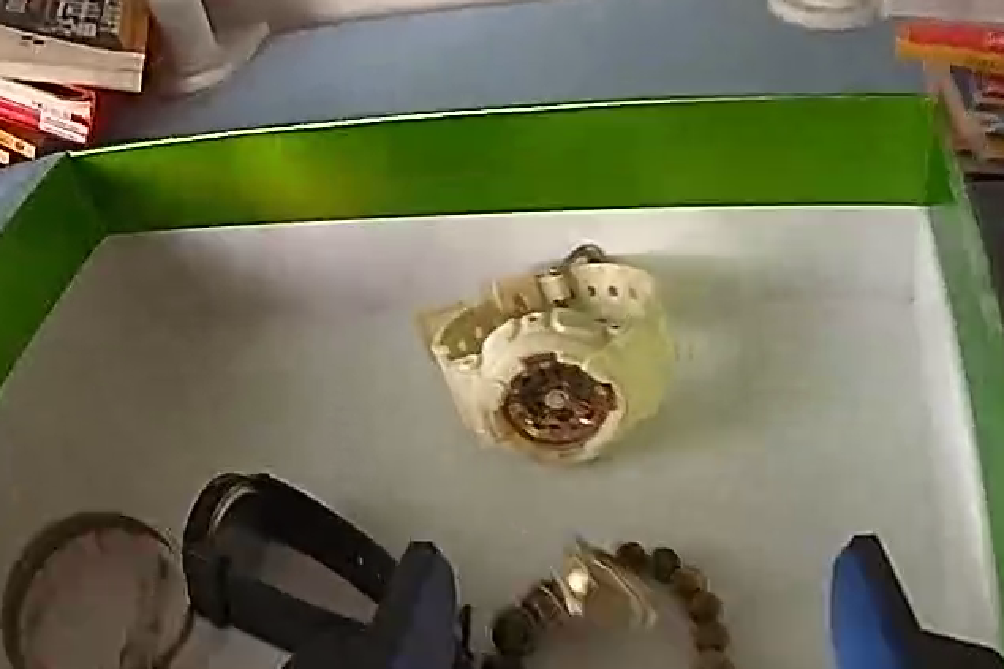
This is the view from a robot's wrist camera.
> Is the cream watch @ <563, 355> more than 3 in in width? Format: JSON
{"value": false}
